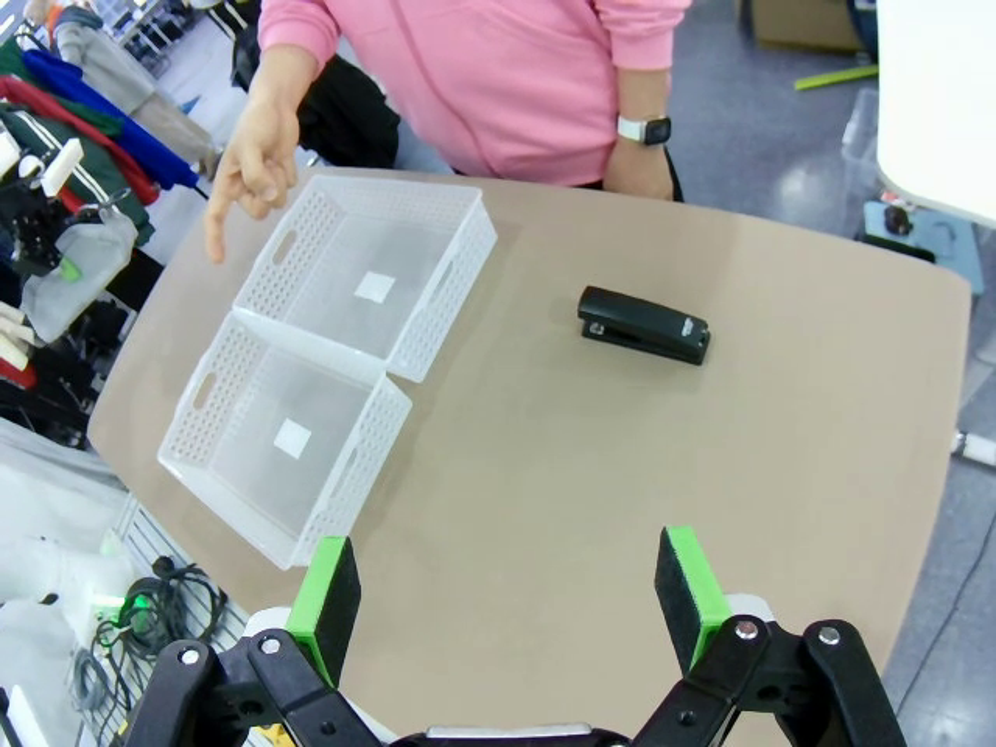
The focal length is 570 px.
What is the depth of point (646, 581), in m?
0.43
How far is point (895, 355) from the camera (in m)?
0.41
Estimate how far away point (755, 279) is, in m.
0.49
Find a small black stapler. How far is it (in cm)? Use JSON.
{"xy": [620, 319], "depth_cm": 47.5}
